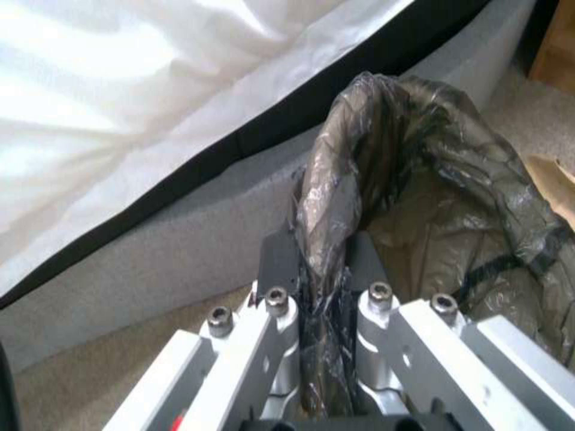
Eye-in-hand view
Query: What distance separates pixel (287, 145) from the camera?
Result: 443 mm.
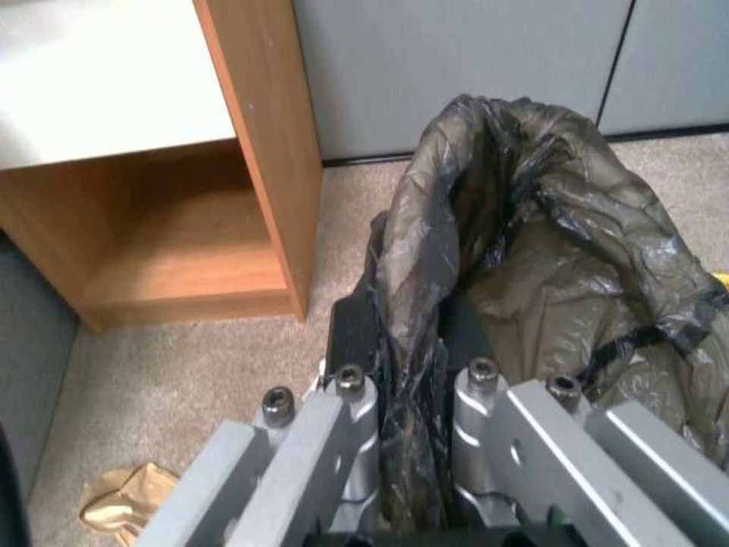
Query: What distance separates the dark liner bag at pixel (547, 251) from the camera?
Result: 201 mm.
